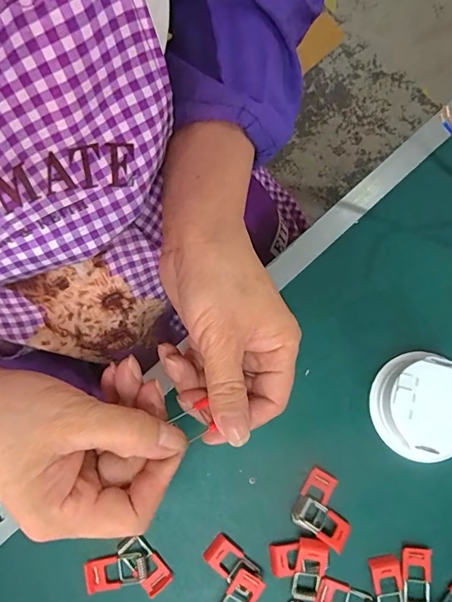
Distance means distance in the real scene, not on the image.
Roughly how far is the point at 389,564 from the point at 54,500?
0.207 m

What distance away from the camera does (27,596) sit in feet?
0.851

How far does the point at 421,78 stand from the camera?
127.7 centimetres

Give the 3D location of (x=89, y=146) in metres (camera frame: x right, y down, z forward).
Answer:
(-0.068, -0.076, 0.225)

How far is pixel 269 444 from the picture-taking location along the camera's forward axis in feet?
0.927

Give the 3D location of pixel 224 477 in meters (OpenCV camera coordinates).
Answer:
(-0.001, 0.116, 0.277)

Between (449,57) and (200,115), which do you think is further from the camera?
(449,57)

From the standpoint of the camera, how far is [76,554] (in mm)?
266

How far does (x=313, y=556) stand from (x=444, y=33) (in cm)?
151.5

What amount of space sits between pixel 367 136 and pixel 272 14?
1.069 metres

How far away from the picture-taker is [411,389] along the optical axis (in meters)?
0.271

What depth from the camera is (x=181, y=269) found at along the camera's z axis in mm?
236

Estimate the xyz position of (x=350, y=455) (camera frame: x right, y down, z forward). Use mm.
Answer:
(83, 102, 279)

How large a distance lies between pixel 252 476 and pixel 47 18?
0.260 m

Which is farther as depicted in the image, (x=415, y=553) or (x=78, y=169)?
(x=415, y=553)

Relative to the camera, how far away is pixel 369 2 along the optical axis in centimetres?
133.6

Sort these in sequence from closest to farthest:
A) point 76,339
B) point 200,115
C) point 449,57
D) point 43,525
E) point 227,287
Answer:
point 43,525 → point 227,287 → point 200,115 → point 76,339 → point 449,57

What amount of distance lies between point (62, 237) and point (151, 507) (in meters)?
0.150

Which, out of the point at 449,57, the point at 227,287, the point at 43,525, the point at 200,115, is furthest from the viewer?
the point at 449,57

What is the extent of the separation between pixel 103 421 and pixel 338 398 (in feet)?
0.527

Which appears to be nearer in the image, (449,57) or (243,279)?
(243,279)

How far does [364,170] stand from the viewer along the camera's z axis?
1.207m

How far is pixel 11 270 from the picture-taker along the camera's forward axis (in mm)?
247
